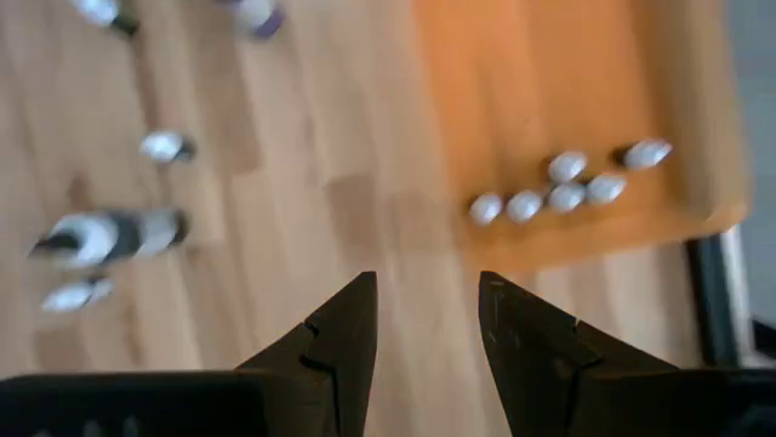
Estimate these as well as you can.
Does the left side of the frame lie nearer to the white cap at pixel x=524, y=205 than the right side does?
no
Is it wrong to say that the small bottle at pixel x=101, y=237 sits right of the white cap at pixel x=524, y=205 from the camera's point of view?
yes
